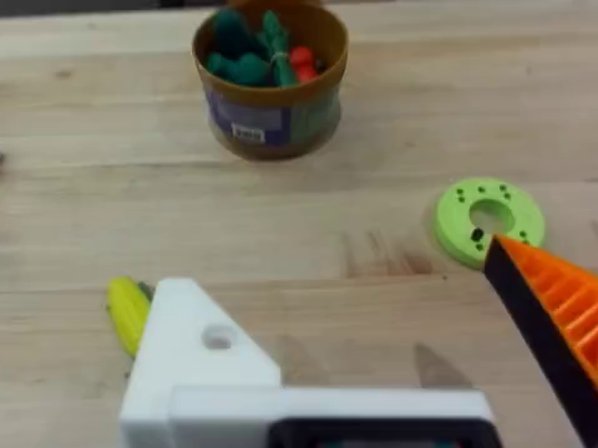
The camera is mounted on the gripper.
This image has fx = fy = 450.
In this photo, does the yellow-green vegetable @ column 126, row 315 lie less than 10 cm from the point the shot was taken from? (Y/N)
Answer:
N
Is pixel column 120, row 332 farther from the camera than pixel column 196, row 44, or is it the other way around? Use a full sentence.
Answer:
Between pixel column 120, row 332 and pixel column 196, row 44, the object deeper in the scene is pixel column 196, row 44.
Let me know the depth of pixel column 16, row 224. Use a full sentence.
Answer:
From the lens, pixel column 16, row 224 is about 41.3 cm away.
